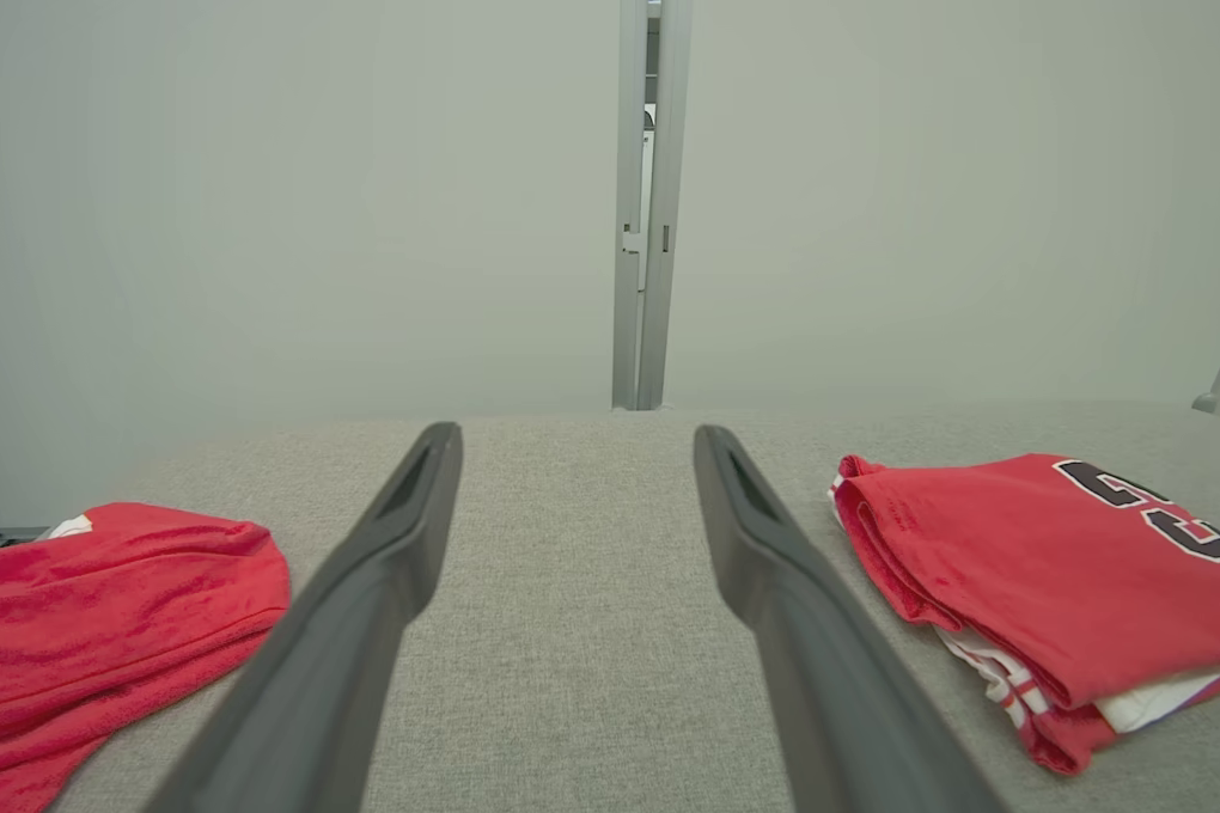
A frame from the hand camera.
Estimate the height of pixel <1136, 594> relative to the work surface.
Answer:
around 3 centimetres
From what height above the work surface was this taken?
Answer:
around 24 centimetres
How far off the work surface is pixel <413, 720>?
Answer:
around 0 centimetres
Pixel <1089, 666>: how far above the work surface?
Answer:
around 4 centimetres
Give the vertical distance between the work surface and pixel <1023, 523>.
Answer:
around 4 centimetres
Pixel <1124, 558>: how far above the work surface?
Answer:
around 3 centimetres
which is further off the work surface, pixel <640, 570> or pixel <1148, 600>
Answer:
pixel <1148, 600>
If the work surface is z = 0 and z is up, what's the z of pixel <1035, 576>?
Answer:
around 3 centimetres
